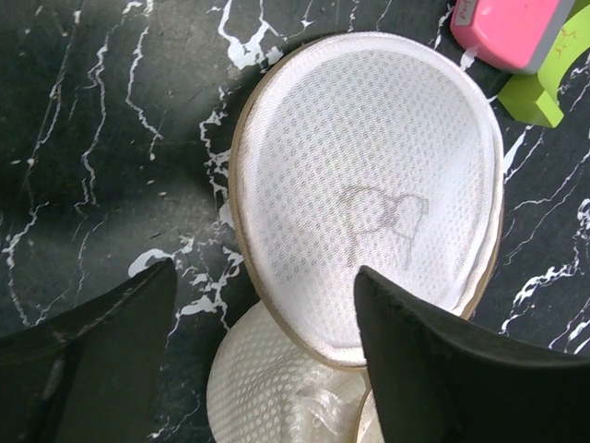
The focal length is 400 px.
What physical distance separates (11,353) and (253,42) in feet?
0.487

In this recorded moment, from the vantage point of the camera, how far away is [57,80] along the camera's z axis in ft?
0.480

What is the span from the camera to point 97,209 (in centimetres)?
17.0

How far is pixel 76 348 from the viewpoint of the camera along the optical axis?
75 mm

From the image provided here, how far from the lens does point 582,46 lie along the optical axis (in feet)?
0.752

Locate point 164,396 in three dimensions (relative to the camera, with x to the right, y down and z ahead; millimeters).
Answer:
(-76, 101, 225)

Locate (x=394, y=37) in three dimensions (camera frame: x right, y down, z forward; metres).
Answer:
(0.045, -0.085, 0.186)

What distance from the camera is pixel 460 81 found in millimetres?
204

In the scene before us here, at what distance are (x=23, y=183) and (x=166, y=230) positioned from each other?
2.45 inches

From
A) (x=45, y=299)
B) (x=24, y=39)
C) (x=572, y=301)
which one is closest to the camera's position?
(x=24, y=39)

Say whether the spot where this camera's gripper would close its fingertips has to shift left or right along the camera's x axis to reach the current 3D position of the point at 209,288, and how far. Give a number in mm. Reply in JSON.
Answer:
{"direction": "left", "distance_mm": 33}

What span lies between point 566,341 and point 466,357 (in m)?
0.392

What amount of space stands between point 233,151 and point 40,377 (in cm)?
10.7

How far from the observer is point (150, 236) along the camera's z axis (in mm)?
185

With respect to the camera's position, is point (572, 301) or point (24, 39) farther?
point (572, 301)

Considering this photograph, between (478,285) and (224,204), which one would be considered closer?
(224,204)

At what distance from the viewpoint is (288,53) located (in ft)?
0.584

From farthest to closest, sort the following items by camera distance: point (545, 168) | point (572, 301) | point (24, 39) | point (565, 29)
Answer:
point (572, 301), point (545, 168), point (565, 29), point (24, 39)

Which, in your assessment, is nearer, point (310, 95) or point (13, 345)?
point (13, 345)

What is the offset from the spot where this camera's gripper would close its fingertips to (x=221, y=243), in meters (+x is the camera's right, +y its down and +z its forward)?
(-0.025, -0.009, 0.053)

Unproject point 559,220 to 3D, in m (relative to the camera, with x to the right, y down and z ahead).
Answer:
(0.193, -0.001, 0.303)

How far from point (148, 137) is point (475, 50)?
167 millimetres

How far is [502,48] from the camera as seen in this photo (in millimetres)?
199

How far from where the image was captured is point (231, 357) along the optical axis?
0.666 feet

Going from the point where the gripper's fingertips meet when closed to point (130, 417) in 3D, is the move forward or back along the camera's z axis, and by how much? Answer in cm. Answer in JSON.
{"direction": "back", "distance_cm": 4.4}

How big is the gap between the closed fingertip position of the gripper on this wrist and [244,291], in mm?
74

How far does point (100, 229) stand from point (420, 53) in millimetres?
170
